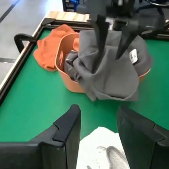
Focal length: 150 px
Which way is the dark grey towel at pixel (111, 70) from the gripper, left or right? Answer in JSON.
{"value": "right"}
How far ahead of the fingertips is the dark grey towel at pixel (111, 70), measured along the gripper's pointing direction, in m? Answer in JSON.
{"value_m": 0.304}
